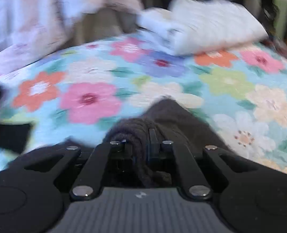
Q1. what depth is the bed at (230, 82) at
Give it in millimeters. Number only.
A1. 524

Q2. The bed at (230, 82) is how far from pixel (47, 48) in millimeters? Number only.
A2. 652

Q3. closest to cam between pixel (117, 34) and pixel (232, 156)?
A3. pixel (232, 156)

